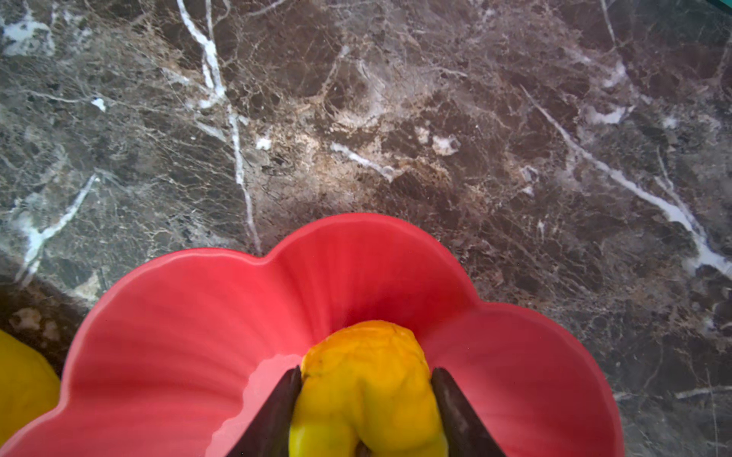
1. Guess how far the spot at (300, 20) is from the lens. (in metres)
0.161 metres
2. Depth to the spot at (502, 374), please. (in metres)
0.119 metres
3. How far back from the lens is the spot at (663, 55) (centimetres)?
16.5 centimetres
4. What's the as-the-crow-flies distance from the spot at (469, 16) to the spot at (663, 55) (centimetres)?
12.6 centimetres
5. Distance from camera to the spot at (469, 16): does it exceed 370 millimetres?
no
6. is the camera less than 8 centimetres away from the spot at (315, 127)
no
